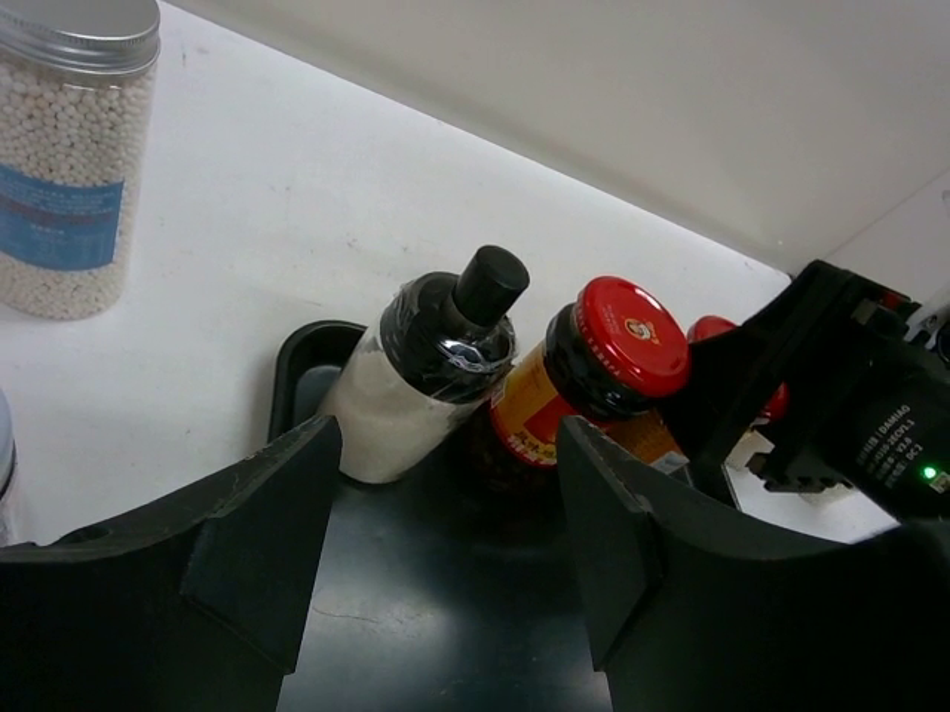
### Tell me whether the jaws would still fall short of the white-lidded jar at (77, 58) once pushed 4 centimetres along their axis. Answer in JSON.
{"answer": true}

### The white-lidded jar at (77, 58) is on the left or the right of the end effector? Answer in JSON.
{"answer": "left"}

